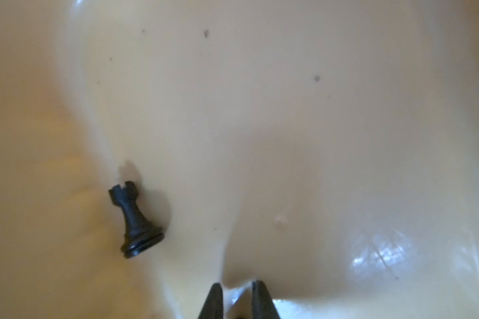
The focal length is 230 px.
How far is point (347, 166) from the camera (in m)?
0.081
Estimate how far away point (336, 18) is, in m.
0.073
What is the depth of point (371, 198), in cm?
8.1
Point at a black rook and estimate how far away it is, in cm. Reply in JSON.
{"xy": [135, 220], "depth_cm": 9.6}
